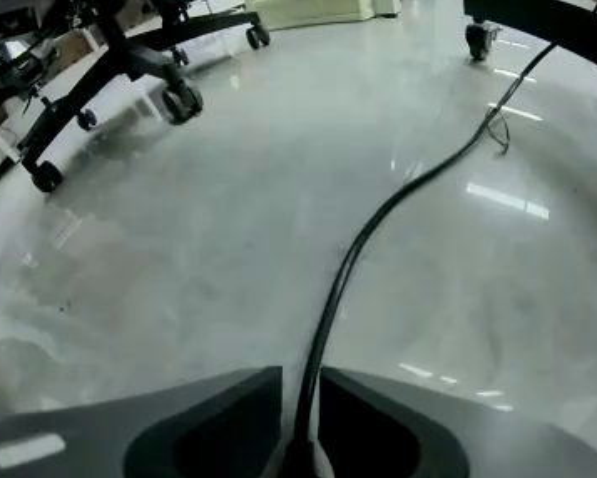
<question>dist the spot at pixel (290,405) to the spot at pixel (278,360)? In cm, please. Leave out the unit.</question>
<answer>2.7</answer>
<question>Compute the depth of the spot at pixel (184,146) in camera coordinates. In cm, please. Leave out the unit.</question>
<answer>31.2</answer>
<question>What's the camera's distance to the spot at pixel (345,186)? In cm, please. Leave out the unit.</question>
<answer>18.9</answer>
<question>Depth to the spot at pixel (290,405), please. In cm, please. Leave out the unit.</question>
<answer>12.2</answer>
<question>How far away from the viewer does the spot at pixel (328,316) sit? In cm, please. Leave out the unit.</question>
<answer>13.1</answer>
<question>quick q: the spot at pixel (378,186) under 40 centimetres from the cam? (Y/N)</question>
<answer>Y</answer>
